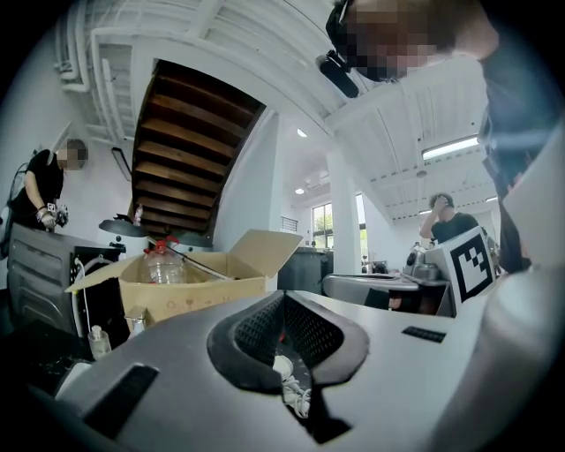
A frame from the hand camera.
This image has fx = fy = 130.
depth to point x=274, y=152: 1.05 metres.
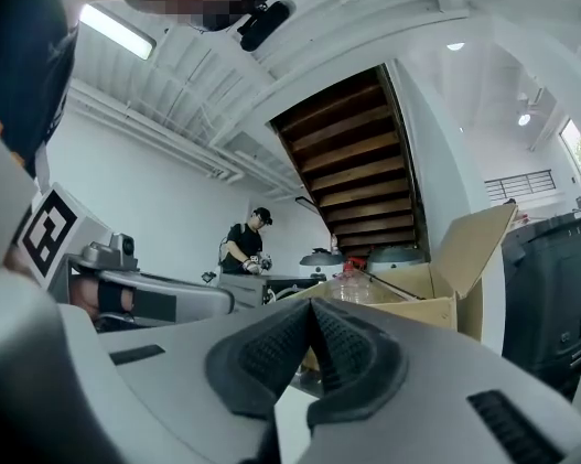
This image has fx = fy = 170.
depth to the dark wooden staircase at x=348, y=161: 1.69 metres.
